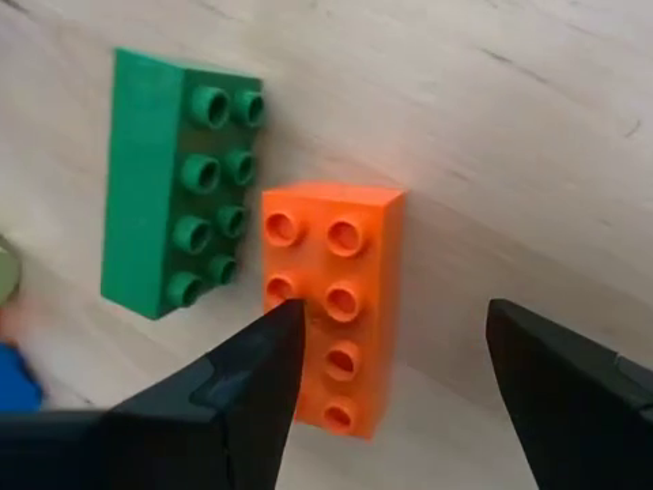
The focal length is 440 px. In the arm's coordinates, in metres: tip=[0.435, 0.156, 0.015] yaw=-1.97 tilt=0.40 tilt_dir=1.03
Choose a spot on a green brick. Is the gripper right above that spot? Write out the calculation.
Green brick: at (181, 184)
Going straight down, the gripper lands at: (418, 298)
Offset right in the picture ≈ -0.051 m
Offset up in the picture ≈ 0.033 m
Picture right, in the arm's axes = (cos(yaw), sin(yaw)) = (cos(-1.97), sin(-1.97)) = (-0.389, -0.921)
Picture up, in the arm's axes = (-sin(yaw), cos(yaw)) = (0.921, -0.389)
Move = offset right · picture right + offset up · picture up = -0.051 · (-0.389, -0.921) + 0.033 · (0.921, -0.389) = (0.050, 0.034) m
Target = tip + move = (0.435, 0.156) + (0.050, 0.034) = (0.485, 0.190) m
Length of the move = √(0.050² + 0.034²) = 0.060 m
Lined up (within 0.02 m)? 0.060 ≥ 0.02, so no
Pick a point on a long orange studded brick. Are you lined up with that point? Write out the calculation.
Long orange studded brick: at (333, 306)
Going straight down, the gripper lands at: (418, 298)
Offset right in the picture ≈ -0.013 m
Offset up in the picture ≈ 0.006 m
Picture right, in the arm's axes = (cos(yaw), sin(yaw)) = (cos(-1.97), sin(-1.97)) = (-0.389, -0.921)
Picture up, in the arm's axes = (-sin(yaw), cos(yaw)) = (0.921, -0.389)
Move = offset right · picture right + offset up · picture up = -0.013 · (-0.389, -0.921) + 0.006 · (0.921, -0.389) = (0.011, 0.010) m
Target = tip + move = (0.435, 0.156) + (0.011, 0.010) = (0.446, 0.166) m
Length of the move = √(0.011² + 0.010²) = 0.015 m
Lined up (within 0.02 m)? 0.015 < 0.02, so yes
